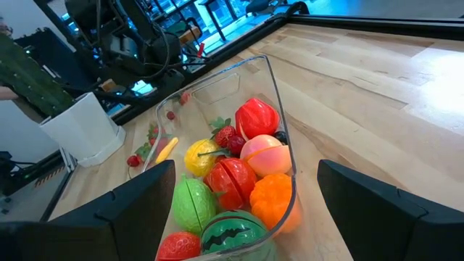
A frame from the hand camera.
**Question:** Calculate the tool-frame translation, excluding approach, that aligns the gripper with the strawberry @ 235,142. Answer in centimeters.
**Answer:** The gripper should go 0.5 cm to the left and 6.1 cm down.

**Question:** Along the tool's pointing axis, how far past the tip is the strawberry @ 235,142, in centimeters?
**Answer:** The strawberry @ 235,142: 17.2 cm.

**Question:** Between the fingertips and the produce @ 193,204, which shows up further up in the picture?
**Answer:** The fingertips are further up in the picture.

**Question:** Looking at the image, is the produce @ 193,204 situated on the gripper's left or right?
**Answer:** I'm going with left.

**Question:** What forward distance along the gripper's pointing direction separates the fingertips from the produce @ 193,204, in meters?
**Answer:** The produce @ 193,204: 0.103 m.

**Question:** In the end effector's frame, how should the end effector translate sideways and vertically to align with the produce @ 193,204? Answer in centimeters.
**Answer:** To center the produce @ 193,204 on the tool axis, the gripper moves 4.9 cm to the left and 9.9 cm down.

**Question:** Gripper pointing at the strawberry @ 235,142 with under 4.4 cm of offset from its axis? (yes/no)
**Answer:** No.

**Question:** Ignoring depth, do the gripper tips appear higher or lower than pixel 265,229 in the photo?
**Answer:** The gripper tips are higher in the photo.

